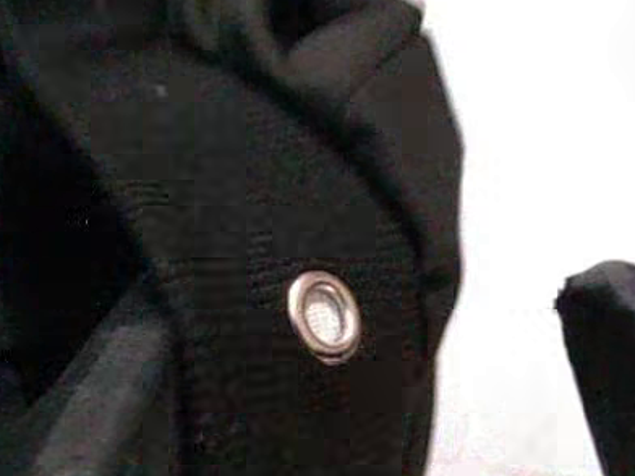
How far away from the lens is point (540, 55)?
412mm

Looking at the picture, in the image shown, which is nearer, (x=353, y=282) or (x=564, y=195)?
(x=353, y=282)

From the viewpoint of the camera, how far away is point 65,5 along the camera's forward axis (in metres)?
0.10

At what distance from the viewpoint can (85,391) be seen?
2.62 inches

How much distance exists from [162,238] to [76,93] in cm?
3.0

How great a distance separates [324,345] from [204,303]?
0.02 metres

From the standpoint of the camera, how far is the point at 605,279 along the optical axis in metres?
0.09

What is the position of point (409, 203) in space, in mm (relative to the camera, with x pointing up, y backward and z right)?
(6, -116, 16)

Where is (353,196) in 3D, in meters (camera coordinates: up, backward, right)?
(0.007, -0.110, 0.006)

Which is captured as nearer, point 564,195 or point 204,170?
point 204,170

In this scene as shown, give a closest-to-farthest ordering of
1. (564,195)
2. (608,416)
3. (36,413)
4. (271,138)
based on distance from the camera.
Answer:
(36,413) → (608,416) → (271,138) → (564,195)

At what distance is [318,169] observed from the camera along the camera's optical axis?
110mm

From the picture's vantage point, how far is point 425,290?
0.376 feet

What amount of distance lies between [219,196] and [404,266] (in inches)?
1.38

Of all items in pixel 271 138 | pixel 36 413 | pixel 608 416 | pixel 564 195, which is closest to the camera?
pixel 36 413

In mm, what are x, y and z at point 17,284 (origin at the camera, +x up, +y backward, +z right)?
(-7, -106, -47)

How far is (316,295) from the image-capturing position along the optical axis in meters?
0.09

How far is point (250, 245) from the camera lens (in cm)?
8.8

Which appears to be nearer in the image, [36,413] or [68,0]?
[36,413]

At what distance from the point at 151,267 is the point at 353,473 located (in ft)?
0.14

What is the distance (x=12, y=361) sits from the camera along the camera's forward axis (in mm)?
111

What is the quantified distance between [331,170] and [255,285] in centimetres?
3.4

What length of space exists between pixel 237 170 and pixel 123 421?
0.153 feet
